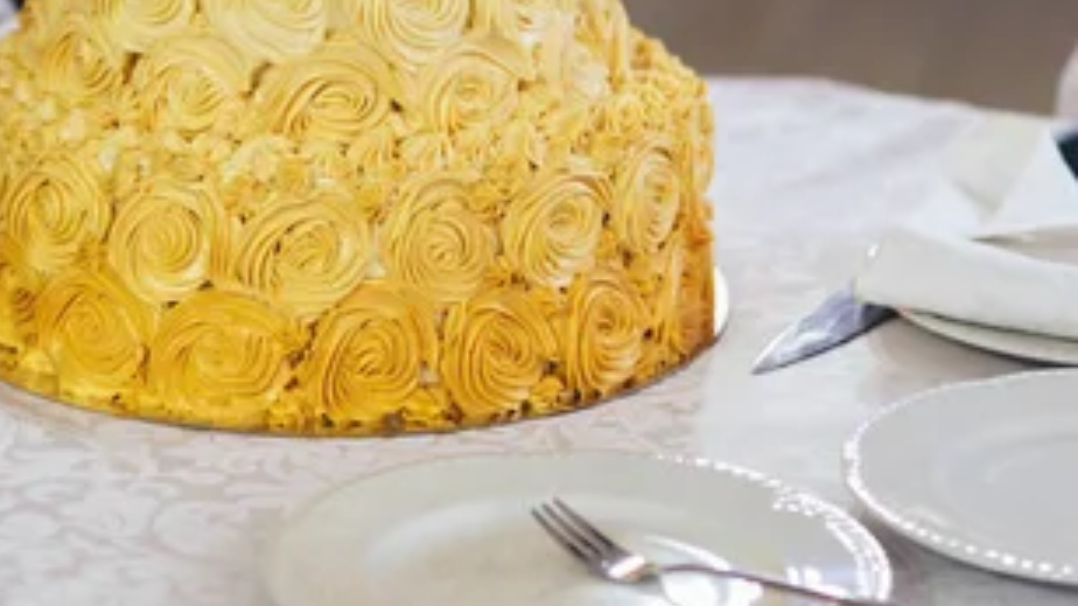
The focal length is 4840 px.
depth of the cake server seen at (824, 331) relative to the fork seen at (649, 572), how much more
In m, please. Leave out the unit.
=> 0.30
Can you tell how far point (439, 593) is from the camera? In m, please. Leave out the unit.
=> 1.72
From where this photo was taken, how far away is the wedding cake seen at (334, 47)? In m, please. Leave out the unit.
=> 1.90
